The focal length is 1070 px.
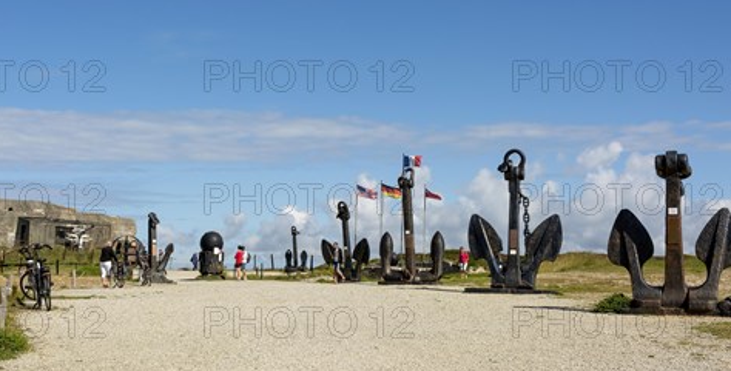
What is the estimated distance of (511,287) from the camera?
26.0 m

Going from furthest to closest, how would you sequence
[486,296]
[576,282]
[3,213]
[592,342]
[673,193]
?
1. [3,213]
2. [576,282]
3. [486,296]
4. [673,193]
5. [592,342]

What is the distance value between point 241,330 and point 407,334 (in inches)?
103

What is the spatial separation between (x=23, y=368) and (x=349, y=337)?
4.72 meters

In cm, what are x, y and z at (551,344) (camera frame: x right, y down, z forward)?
(243, 208, 1406)

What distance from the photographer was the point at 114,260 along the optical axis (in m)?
31.5

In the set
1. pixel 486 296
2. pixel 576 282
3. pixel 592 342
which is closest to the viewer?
pixel 592 342

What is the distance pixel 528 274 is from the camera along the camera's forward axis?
1016 inches

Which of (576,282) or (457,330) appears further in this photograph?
(576,282)

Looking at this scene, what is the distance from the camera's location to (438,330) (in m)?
16.1

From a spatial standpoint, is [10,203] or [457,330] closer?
[457,330]

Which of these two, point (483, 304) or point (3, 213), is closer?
point (483, 304)

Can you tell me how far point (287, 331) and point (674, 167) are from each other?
25.0 feet

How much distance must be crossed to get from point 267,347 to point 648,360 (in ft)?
15.4

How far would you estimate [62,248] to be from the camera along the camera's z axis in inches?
2098

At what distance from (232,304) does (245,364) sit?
1014 centimetres

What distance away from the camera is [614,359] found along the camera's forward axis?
40.4 feet

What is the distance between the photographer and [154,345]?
46.5 feet

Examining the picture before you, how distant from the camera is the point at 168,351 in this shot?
13.4 m

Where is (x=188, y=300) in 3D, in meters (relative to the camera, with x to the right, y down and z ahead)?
(-3.83, 2.51, 23.26)

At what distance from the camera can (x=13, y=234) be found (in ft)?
175

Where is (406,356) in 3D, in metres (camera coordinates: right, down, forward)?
(0.48, 2.01, 12.59)

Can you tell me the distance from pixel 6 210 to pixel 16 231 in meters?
1.48
